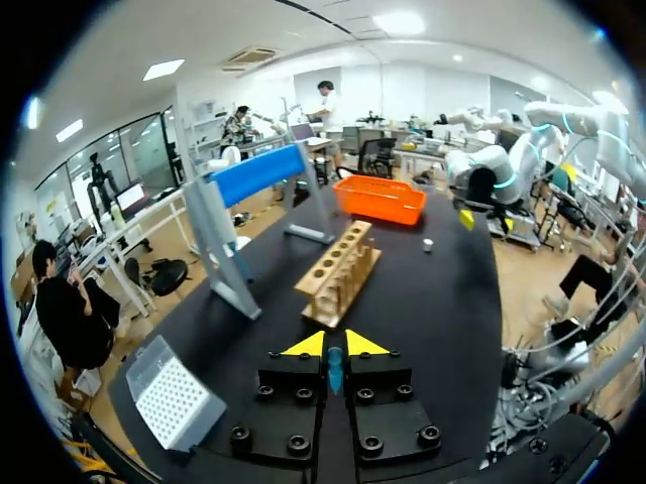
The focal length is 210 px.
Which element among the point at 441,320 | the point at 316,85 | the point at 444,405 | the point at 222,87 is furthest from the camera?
the point at 316,85

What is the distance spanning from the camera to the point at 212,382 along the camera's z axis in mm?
277

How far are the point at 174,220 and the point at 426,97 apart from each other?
558.0cm

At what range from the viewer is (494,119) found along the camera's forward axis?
1.10 meters

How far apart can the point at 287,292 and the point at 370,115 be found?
15.326ft

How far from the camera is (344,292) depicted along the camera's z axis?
0.40m

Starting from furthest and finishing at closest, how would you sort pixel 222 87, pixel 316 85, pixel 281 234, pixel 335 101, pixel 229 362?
1. pixel 316 85
2. pixel 222 87
3. pixel 335 101
4. pixel 281 234
5. pixel 229 362

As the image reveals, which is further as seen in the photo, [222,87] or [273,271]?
[222,87]

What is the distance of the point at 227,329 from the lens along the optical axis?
372mm

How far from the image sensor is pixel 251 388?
0.28 metres

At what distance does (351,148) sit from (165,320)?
5307 mm

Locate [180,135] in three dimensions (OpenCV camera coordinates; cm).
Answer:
(-328.4, -251.0, 319.8)

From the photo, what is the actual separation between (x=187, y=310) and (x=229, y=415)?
0.917ft

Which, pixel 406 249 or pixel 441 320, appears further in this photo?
pixel 406 249

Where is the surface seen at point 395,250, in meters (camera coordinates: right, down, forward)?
(0.160, -0.005, 0.543)

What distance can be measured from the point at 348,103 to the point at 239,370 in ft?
18.84

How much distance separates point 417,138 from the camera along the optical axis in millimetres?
2150

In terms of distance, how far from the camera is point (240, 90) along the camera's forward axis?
3682 millimetres

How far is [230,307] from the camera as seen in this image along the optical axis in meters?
0.42

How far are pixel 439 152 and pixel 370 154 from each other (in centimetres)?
71.4

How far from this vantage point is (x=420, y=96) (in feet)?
11.75

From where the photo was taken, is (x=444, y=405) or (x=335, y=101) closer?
(x=444, y=405)

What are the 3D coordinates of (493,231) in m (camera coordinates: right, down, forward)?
(1.644, -0.218, 1.759)
